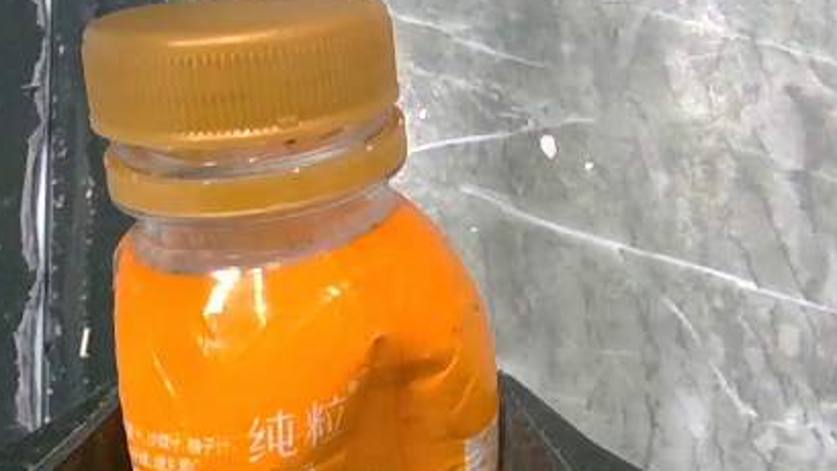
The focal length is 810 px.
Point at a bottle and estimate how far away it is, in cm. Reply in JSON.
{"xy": [305, 351], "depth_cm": 9.7}
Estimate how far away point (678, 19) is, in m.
0.267
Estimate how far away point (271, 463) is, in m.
0.097
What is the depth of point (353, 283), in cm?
9.9
